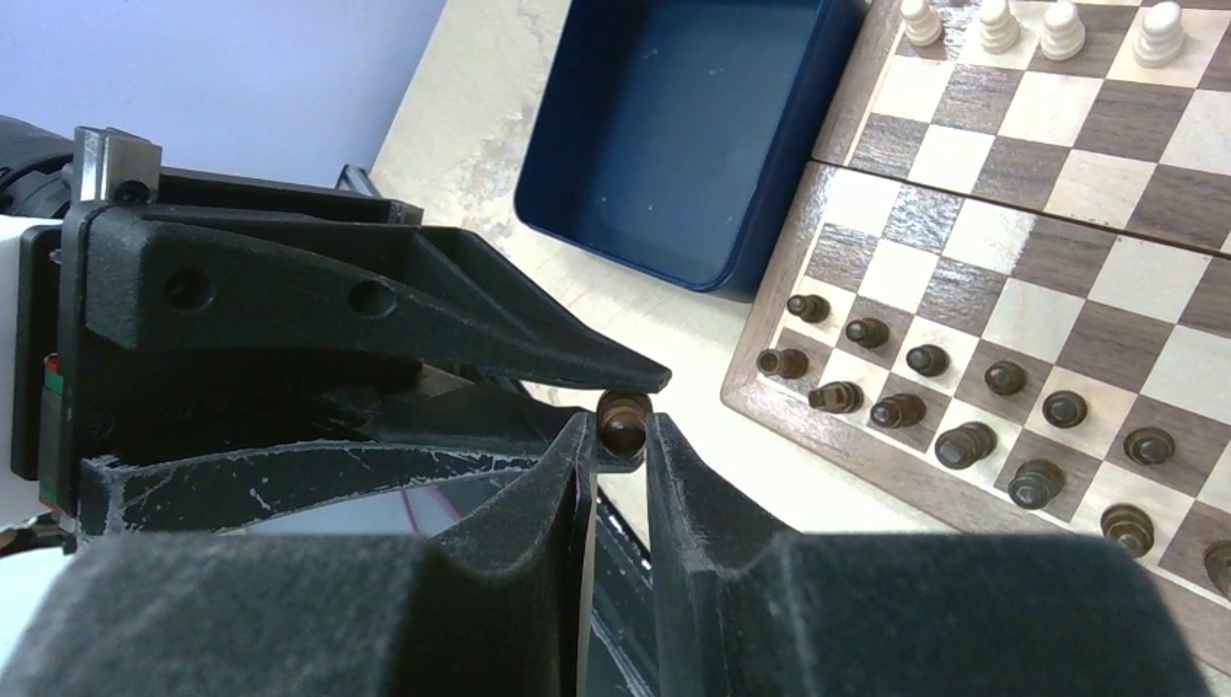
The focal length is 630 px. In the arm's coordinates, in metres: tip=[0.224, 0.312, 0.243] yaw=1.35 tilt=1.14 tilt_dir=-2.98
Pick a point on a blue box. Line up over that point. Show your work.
Blue box: at (694, 80)
Where the gripper would land: (626, 423)
Gap right in the picture ~ -0.117 m (as if seen from straight overhead; perspective puts the point's pixel right of the landing spot)
Gap up in the picture ~ 0.227 m
Picture right, in the arm's axes = (cos(yaw), sin(yaw)) = (cos(1.35), sin(1.35)) = (0.219, 0.976)
Picture up, in the arm's axes = (-sin(yaw), cos(yaw)) = (-0.976, 0.219)
Move = gap right * picture right + gap up * picture up = -0.117 * (0.219, 0.976) + 0.227 * (-0.976, 0.219) = (-0.247, -0.064) m
Goal = tip + move = (0.224, 0.312) + (-0.247, -0.064) = (-0.023, 0.248) m
Distance to move = sqrt((-0.247)**2 + (-0.064)**2) = 0.255 m
Lined up to begin with (within 0.02 m)? 0.255 >= 0.02, so no
